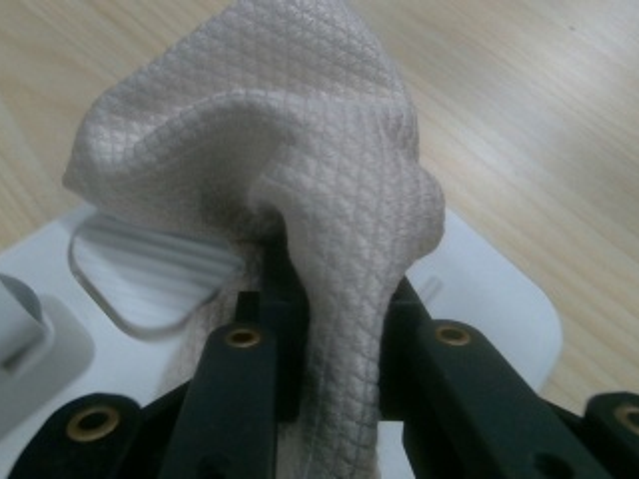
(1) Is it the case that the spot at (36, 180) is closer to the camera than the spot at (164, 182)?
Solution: no
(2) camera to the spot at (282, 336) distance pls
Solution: around 7.5 centimeters
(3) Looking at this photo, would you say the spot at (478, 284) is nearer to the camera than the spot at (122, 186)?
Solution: no
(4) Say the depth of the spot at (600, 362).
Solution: around 14.8 centimeters
